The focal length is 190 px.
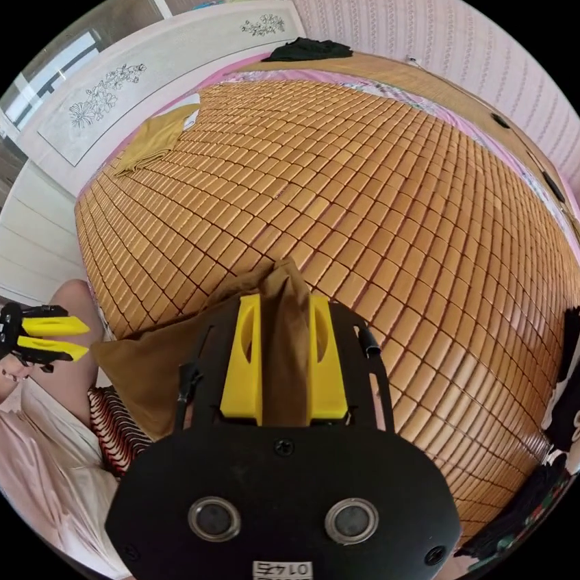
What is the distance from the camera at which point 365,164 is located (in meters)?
0.274

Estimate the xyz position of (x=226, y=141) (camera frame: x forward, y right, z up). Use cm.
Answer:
(34.1, -13.9, 33.2)

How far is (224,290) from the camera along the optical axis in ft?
0.745

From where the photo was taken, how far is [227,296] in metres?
0.226

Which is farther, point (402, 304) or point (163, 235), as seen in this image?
point (163, 235)

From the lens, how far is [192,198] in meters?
0.297

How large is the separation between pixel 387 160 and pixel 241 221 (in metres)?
0.278

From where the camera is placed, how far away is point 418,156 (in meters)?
0.270

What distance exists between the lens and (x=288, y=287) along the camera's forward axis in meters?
0.219

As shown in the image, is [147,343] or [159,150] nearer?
[147,343]

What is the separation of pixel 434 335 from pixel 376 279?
99mm

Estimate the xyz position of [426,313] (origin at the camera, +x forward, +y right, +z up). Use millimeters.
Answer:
(195, 163, -27)

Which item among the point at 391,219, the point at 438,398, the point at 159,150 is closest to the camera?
the point at 438,398

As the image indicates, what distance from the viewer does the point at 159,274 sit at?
261 mm

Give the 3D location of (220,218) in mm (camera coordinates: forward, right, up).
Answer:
(273, -106, 111)

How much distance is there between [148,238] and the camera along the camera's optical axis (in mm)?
288

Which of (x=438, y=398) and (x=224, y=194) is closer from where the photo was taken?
(x=438, y=398)

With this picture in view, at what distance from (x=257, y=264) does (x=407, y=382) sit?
22.9 centimetres

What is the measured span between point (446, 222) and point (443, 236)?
31mm

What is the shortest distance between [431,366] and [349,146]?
374mm

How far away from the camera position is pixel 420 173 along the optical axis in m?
0.258

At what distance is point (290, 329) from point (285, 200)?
18.5cm

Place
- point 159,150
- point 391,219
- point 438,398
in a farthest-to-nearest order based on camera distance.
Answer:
point 159,150 > point 391,219 > point 438,398
